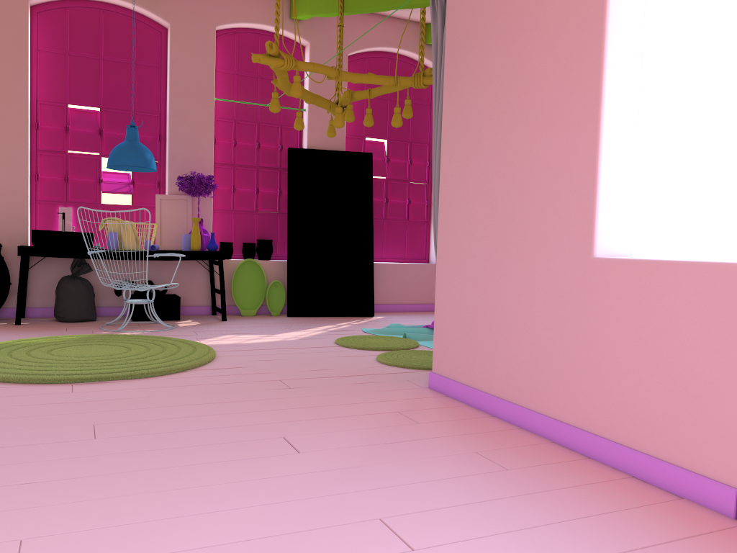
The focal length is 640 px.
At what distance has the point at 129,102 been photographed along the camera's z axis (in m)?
7.75

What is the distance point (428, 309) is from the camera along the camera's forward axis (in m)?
9.41

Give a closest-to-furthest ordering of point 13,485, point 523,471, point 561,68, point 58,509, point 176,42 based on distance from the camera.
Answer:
point 58,509 < point 13,485 < point 523,471 < point 561,68 < point 176,42

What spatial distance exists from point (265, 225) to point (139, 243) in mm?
1785

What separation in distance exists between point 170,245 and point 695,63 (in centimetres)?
610

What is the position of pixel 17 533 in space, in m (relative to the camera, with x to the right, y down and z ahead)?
(-1.11, 0.79, 2.02)

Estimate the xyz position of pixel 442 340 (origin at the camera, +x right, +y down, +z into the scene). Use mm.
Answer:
(482, 373, 4171)

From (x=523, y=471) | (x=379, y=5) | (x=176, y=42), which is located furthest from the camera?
(x=176, y=42)

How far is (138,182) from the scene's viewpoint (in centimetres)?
786

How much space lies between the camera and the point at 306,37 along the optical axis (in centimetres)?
839

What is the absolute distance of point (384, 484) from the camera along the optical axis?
253cm

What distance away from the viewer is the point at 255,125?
8.41 meters

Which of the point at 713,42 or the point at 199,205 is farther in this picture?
the point at 199,205

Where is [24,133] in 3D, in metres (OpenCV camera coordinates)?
(-3.83, -1.68, 7.12)

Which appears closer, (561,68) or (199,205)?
(561,68)

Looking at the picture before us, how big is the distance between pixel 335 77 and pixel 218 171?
326cm

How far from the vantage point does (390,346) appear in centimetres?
582

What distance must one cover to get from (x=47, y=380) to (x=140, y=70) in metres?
4.97

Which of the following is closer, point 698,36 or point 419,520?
point 419,520

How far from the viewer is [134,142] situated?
691 centimetres

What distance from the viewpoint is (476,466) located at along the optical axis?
2.79 meters

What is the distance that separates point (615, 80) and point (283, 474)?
7.53ft

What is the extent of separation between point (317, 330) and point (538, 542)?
502 cm
